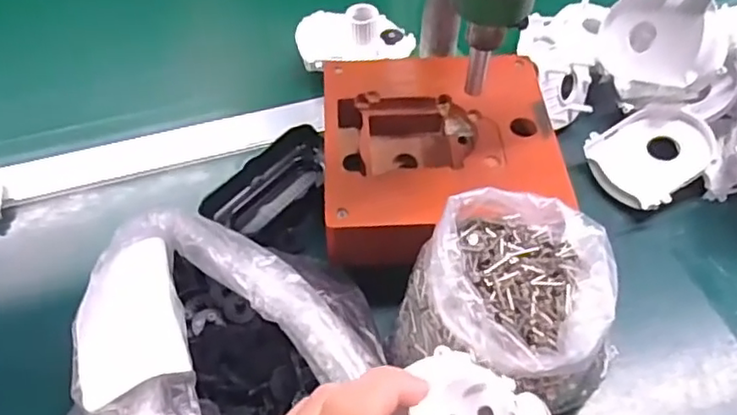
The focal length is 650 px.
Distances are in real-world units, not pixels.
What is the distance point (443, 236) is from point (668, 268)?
215 mm

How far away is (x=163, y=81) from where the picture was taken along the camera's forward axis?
2.042 m

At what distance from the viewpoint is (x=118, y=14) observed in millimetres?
1932

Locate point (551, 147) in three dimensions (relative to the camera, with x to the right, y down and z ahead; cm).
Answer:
(11.8, -3.9, 42.0)

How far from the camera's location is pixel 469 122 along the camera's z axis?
0.439 meters

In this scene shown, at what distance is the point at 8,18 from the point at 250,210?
1703 mm

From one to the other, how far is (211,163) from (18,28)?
167.0 cm

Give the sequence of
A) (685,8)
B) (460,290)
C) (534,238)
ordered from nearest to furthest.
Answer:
(460,290)
(534,238)
(685,8)

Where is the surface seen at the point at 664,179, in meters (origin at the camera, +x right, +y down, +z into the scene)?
(0.209, -0.020, 0.460)

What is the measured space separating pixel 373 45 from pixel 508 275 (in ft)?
0.880

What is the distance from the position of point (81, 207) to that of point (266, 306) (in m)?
0.202

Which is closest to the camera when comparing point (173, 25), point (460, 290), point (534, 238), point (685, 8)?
point (460, 290)

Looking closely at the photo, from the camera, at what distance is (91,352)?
0.325 metres

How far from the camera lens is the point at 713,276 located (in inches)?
17.44

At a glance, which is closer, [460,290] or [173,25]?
[460,290]

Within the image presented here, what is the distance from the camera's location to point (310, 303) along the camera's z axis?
345mm

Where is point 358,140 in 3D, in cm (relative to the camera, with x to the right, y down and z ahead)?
(-0.7, -4.7, 44.6)

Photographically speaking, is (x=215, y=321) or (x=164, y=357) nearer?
(x=164, y=357)

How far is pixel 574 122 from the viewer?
0.528m

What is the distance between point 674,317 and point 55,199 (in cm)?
44.2

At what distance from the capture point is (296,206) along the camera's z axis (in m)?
0.441

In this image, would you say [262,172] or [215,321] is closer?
[215,321]

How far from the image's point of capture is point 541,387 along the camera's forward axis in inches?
12.20
